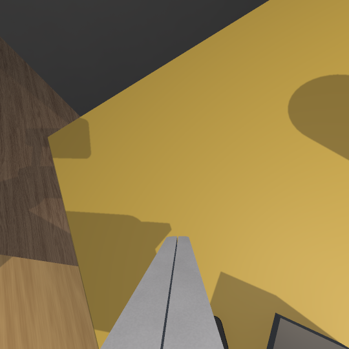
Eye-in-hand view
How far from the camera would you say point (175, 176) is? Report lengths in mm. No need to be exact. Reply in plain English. Point (175, 176) sits 209 mm from the camera.
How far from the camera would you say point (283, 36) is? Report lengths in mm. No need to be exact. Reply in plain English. Measured from the camera, point (283, 36) is 246 mm away.
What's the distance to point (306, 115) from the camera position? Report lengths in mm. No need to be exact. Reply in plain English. The photo places point (306, 115) at a depth of 195 mm.
